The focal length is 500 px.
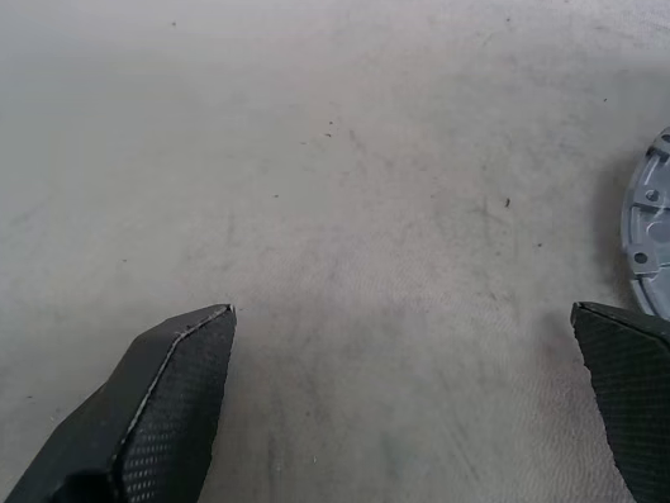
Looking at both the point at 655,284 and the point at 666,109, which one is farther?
the point at 666,109

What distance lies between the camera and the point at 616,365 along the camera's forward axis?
0.083m

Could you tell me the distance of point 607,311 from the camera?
0.297 feet

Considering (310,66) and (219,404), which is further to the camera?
(310,66)

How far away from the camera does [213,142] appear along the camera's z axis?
0.432 feet

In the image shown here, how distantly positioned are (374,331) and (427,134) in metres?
0.060

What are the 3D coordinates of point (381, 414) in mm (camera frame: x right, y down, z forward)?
(8, 29, 86)

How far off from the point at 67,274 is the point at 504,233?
9.6cm

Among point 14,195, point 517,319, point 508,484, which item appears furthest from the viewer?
point 14,195

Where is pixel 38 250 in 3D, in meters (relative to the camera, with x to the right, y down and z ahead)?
(-0.066, 0.000, 0.112)

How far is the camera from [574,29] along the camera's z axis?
15.9 cm

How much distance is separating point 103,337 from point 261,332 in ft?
0.100

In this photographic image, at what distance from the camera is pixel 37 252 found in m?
0.111

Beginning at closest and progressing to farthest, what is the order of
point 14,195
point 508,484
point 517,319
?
point 508,484
point 517,319
point 14,195

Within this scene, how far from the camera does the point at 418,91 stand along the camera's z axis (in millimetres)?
142

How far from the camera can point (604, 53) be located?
5.95 inches

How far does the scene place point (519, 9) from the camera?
16.6 cm

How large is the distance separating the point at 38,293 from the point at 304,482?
0.069 metres

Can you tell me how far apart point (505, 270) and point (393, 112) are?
57mm

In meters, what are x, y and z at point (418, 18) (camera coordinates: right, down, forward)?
(0.027, -0.076, 0.164)

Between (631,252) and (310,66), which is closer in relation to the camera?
(631,252)

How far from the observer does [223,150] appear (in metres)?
0.130
